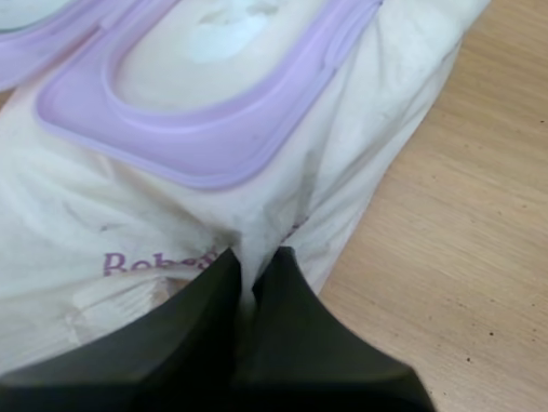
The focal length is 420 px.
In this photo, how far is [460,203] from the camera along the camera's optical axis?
7.01 inches

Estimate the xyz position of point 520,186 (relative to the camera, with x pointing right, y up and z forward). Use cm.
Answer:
(11.2, 0.9, 18.2)

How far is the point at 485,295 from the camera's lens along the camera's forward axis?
6.41 inches

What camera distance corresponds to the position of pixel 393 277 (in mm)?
164

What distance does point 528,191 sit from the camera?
0.595ft

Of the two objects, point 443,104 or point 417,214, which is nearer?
point 417,214

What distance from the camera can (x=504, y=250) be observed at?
0.559ft

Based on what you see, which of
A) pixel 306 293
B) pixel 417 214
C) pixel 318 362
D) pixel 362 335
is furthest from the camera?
pixel 417 214

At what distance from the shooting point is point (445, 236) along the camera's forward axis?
0.172m

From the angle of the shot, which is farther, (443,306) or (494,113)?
(494,113)

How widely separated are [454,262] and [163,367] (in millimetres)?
137

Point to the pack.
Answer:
[48,254]

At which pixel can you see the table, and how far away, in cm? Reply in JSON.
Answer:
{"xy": [535, 202], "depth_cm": 18.0}

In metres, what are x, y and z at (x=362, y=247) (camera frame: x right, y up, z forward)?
(0.036, -0.017, 0.169)

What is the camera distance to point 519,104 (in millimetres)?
200

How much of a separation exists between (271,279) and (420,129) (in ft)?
0.401

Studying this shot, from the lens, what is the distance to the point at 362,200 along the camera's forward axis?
0.578 feet

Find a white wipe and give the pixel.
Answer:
(234,12)

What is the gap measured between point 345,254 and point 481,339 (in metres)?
0.061

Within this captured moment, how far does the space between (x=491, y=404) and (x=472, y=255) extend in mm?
56
